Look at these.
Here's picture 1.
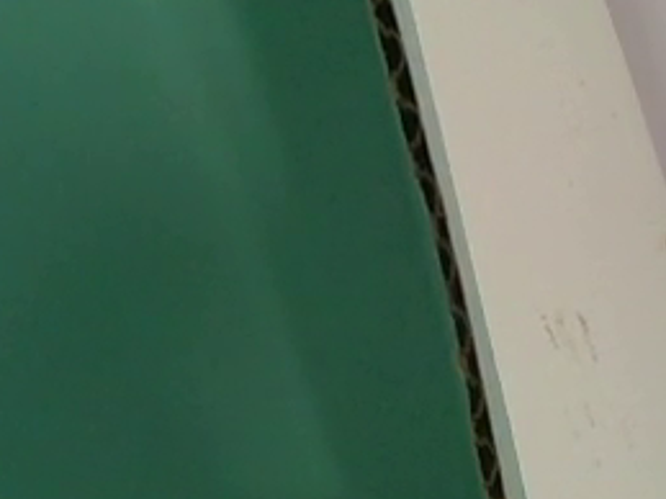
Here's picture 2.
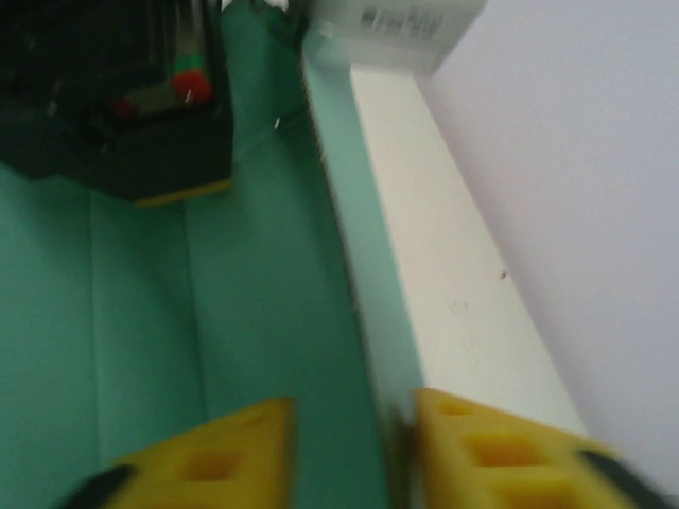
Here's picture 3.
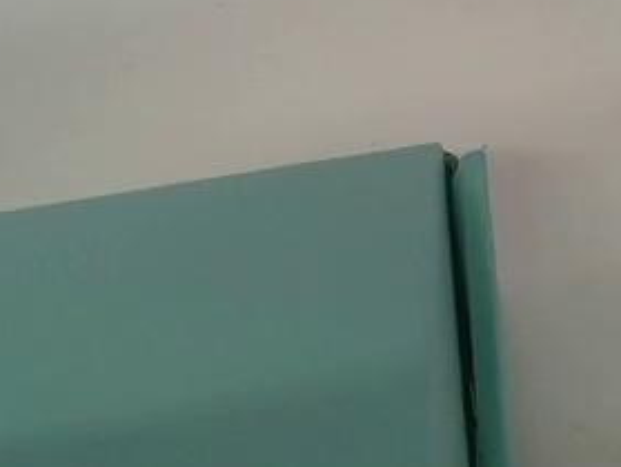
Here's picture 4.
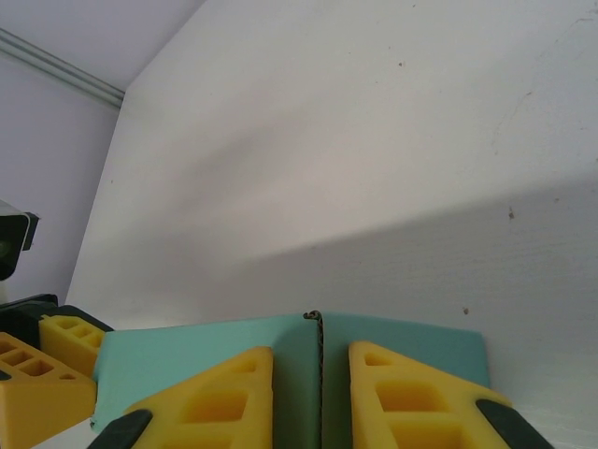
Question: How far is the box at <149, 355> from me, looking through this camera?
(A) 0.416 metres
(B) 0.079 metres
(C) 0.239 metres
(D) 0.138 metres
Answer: (D) 0.138 metres

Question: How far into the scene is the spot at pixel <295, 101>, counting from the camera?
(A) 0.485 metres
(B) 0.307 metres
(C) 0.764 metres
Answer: (B) 0.307 metres

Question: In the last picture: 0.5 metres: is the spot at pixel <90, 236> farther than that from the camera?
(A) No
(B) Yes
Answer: (B) Yes

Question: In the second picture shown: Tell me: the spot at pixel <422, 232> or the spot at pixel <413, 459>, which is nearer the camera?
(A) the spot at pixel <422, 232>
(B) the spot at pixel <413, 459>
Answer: (B) the spot at pixel <413, 459>

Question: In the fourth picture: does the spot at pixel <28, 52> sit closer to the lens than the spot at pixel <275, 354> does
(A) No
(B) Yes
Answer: (A) No

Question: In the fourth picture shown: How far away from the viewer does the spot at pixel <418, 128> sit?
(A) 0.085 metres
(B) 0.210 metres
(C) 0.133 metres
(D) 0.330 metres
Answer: (B) 0.210 metres

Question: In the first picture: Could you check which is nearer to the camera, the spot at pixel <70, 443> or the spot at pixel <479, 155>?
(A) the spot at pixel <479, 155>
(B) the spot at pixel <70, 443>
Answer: (B) the spot at pixel <70, 443>

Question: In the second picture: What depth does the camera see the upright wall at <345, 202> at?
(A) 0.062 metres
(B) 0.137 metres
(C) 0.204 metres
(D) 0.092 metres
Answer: (D) 0.092 metres

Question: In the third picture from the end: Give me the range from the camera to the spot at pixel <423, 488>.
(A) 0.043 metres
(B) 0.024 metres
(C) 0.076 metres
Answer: (C) 0.076 metres

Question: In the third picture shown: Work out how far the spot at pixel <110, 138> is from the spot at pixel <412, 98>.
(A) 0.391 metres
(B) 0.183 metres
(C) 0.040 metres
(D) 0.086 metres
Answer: (D) 0.086 metres

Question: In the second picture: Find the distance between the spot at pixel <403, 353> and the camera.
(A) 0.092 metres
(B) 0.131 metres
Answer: (A) 0.092 metres

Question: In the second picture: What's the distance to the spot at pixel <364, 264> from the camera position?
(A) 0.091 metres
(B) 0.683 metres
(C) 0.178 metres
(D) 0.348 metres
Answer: (A) 0.091 metres

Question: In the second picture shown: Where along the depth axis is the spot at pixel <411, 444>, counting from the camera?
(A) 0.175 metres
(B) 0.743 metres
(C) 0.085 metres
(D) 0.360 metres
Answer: (C) 0.085 metres

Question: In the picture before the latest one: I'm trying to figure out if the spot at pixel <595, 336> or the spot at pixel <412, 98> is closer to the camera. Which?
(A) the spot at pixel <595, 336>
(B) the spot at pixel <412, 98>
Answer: (A) the spot at pixel <595, 336>

